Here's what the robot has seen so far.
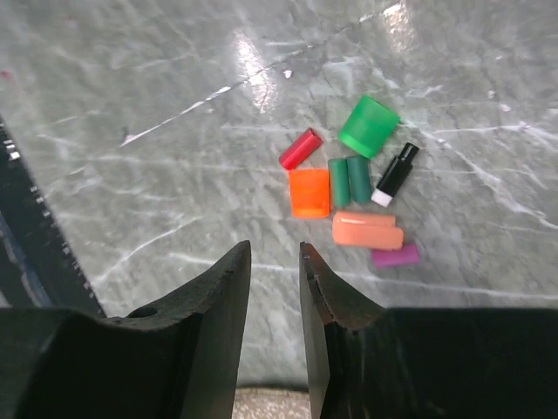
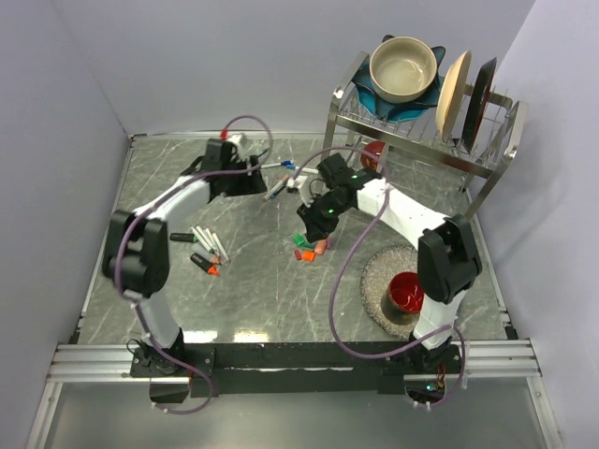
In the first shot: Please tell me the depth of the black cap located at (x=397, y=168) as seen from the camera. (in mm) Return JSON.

{"estimate_mm": 208}

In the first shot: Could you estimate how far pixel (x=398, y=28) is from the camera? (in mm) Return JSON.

{"estimate_mm": 197}

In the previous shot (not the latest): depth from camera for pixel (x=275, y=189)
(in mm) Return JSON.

{"estimate_mm": 247}

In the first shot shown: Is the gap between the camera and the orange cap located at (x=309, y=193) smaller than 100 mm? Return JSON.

{"estimate": false}

